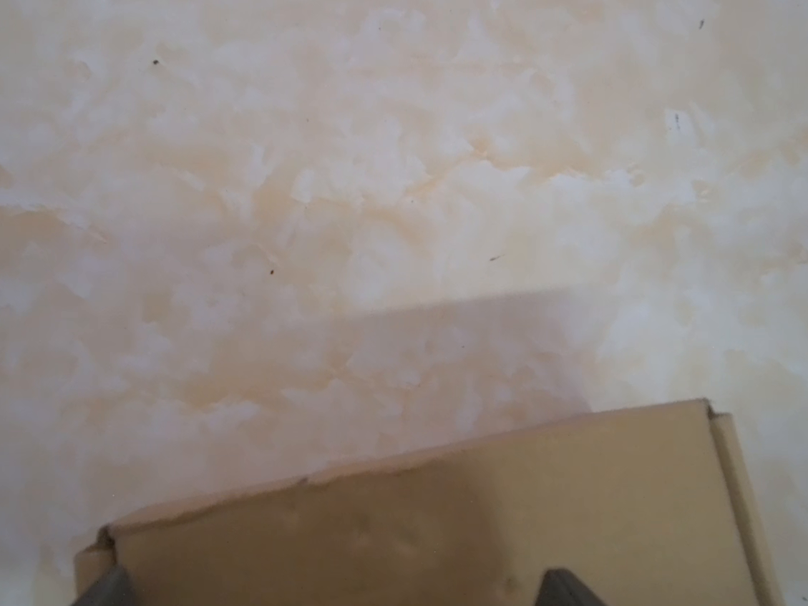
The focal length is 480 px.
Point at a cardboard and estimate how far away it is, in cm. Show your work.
Pixel: (336, 596)
Opposite edges: (78, 577), (772, 577)
Span in the image = 772 − 78 = 694 px
Physical span ≈ 16.1 cm
Depth = focal length × physical span ÷ span in the image = 480 × 16.1 ÷ 694 = 11.1 cm
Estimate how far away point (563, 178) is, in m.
0.18
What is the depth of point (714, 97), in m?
0.20
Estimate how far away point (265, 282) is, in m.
0.16
